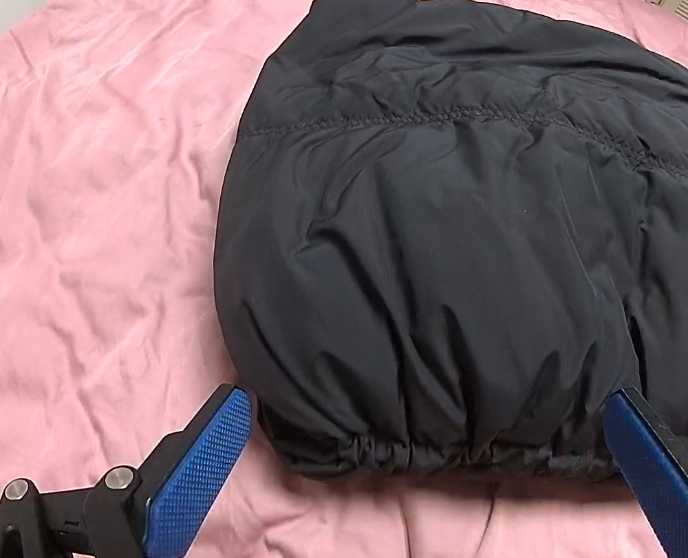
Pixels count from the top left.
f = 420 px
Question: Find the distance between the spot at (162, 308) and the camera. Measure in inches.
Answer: 9.6in

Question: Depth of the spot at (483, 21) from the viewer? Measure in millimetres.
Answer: 260mm

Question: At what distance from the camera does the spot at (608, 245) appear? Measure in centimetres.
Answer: 17.0cm

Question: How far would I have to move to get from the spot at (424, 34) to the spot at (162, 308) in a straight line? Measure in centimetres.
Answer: 24.7cm

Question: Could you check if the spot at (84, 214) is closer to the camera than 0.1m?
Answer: No

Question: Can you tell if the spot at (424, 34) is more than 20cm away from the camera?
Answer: Yes

